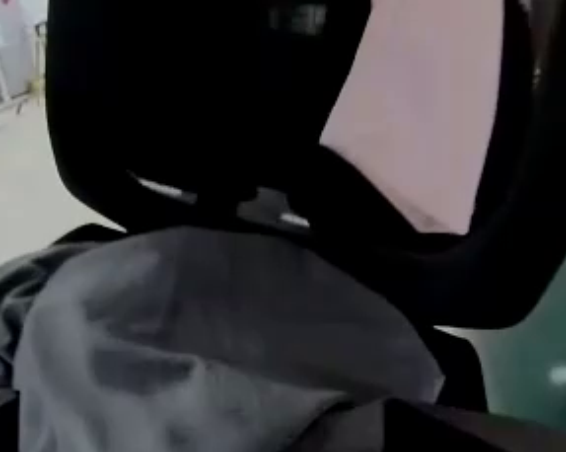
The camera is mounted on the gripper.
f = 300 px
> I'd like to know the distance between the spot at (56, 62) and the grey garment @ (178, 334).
Approximately 24.8 cm.
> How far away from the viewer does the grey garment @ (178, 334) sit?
It's roughly 13.4 cm from the lens.
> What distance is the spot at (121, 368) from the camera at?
I'd say 10.9 cm.
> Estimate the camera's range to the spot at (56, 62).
I'd estimate 19.0 cm.
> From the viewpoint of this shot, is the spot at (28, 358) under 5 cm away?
No.
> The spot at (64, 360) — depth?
Around 11.0 cm.
